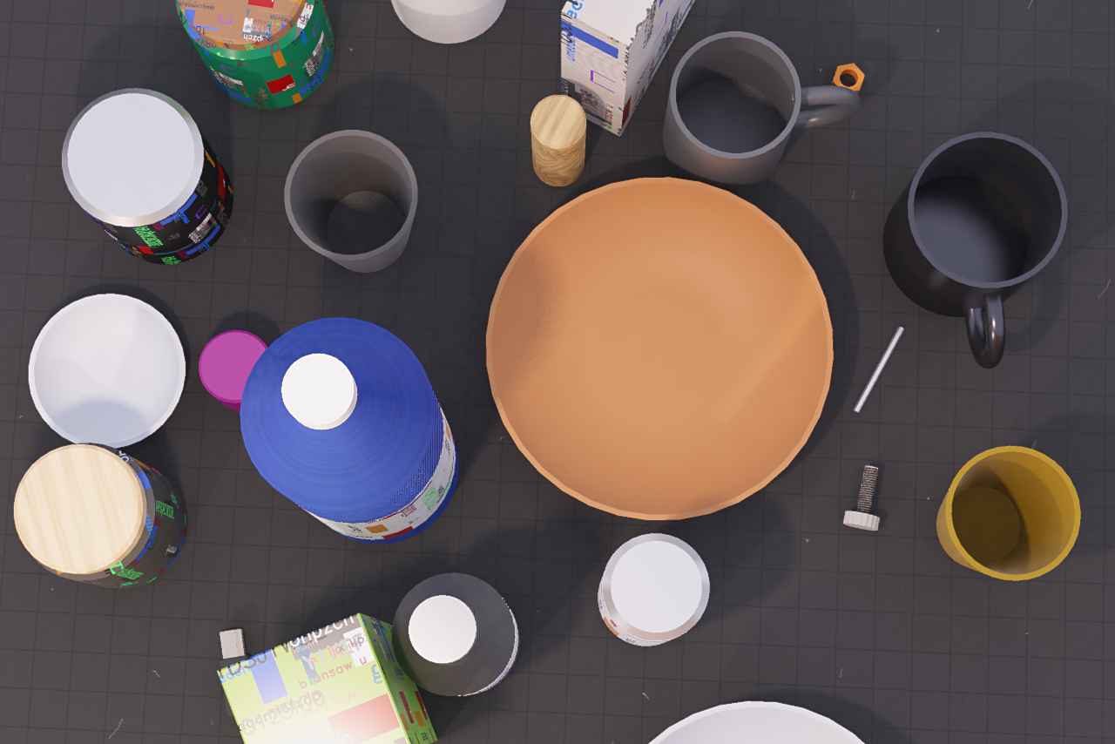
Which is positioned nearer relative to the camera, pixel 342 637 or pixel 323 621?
pixel 342 637

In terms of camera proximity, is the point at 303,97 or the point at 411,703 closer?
the point at 411,703

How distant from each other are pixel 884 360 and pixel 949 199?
0.327 feet

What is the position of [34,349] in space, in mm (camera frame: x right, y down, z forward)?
(-289, -12, 1188)

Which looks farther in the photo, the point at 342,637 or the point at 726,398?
the point at 726,398

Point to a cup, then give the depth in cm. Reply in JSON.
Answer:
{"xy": [353, 199], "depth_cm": 122.2}

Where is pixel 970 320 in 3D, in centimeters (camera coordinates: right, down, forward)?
(22.8, -2.9, 118.9)

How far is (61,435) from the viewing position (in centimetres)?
118.1

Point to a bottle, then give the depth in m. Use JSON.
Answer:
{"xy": [455, 635], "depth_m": 0.960}

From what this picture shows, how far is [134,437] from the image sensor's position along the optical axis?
46.50 inches

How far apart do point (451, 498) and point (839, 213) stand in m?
0.27

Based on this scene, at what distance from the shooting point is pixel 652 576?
106.1cm

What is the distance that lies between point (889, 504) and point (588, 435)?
17.2cm

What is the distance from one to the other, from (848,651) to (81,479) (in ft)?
1.40

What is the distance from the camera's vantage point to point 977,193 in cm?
122.1

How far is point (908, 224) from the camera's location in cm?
113.6

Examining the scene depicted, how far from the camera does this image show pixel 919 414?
120.7cm

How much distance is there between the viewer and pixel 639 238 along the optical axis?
1209 millimetres

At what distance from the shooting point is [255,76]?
3.810 feet
